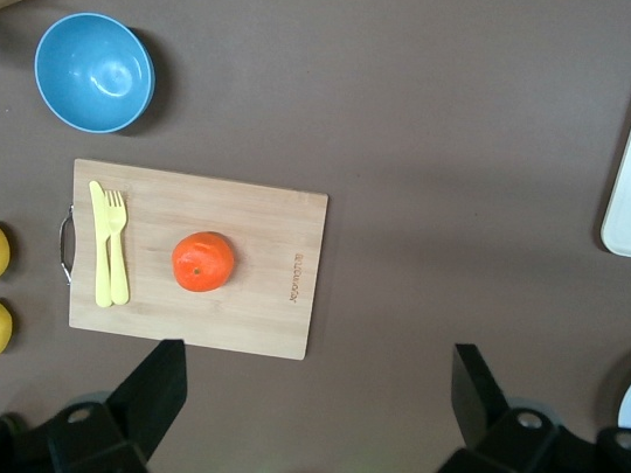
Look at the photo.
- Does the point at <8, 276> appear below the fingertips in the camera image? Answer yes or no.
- no
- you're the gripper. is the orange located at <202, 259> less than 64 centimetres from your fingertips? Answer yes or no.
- yes
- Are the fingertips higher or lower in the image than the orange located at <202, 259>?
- lower
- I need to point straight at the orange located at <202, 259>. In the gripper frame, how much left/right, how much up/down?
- left 16.6 centimetres, down 4.6 centimetres
